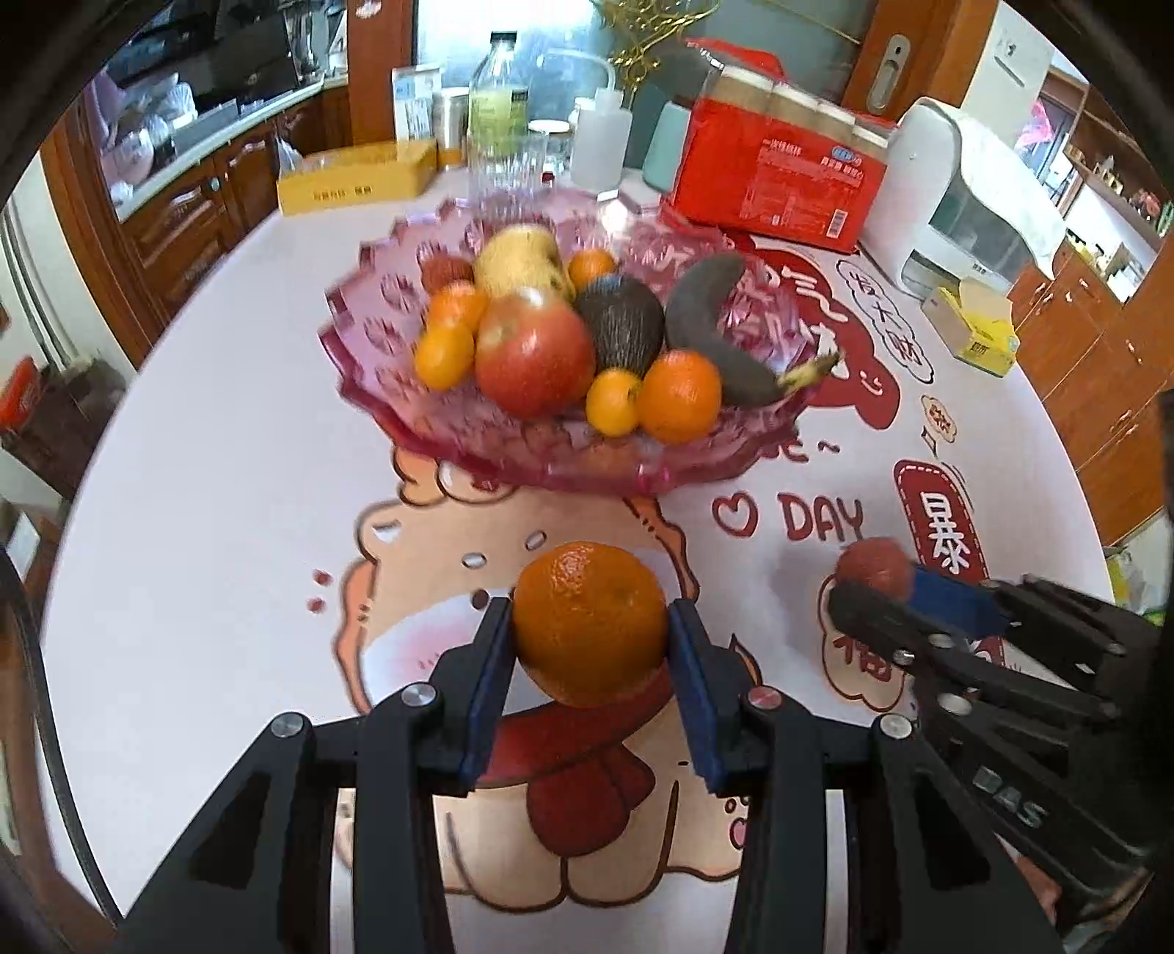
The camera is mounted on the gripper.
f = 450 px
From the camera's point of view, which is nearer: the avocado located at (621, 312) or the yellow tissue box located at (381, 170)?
the avocado

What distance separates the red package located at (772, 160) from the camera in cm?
approx. 34.8 centimeters

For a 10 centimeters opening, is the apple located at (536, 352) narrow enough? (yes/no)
yes

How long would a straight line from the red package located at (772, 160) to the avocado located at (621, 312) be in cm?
approx. 32.6 centimeters

